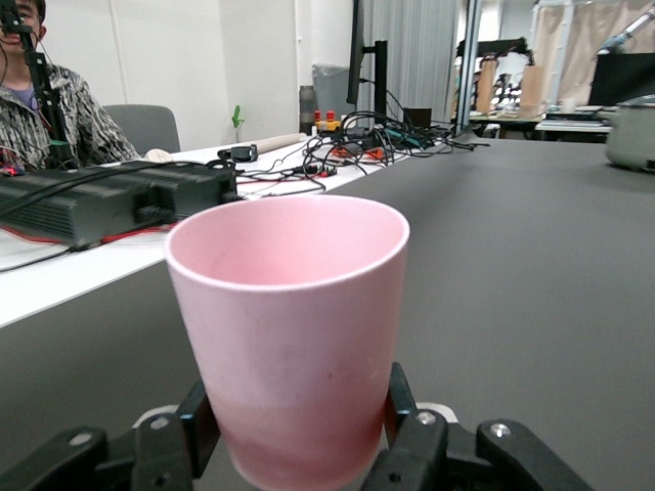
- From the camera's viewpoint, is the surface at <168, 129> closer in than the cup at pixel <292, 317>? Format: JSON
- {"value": false}
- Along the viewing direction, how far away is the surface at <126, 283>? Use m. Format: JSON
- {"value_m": 0.372}
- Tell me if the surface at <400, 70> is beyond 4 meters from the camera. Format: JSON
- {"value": false}
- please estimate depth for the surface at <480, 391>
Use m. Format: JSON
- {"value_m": 0.232}
